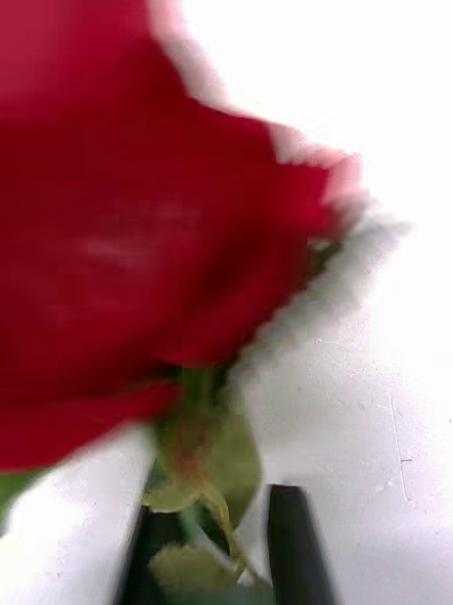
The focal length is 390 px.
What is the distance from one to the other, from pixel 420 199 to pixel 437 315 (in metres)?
0.035

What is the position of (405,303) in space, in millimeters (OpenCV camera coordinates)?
(53, 0, 112)

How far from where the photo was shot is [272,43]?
4.08 inches

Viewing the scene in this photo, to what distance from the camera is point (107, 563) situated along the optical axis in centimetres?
11.0

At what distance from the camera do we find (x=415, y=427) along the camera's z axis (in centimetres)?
11.6

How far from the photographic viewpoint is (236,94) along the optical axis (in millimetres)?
102

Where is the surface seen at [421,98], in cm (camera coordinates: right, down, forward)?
(5.5, -5.8, 10.8)

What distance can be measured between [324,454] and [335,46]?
0.116 meters

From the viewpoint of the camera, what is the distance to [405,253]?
11.1 centimetres

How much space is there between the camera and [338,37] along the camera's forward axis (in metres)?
0.105

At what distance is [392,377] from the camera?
4.48 inches

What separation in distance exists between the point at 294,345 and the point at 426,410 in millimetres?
46

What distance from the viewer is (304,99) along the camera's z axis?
105 millimetres

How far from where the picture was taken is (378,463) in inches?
4.55

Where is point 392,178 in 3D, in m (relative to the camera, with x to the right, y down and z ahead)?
(0.048, -0.035, 0.109)

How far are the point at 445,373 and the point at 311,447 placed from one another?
0.047 m

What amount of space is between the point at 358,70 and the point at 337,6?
0.018 metres
